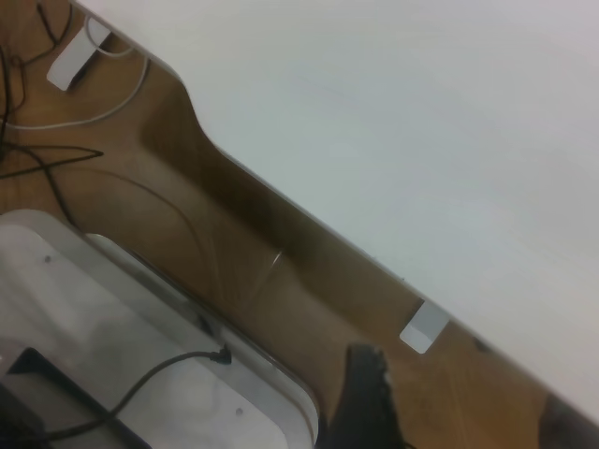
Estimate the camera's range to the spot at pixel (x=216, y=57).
0.385 meters
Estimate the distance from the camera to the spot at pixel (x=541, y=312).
0.349 meters
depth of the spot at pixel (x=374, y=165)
0.366 meters
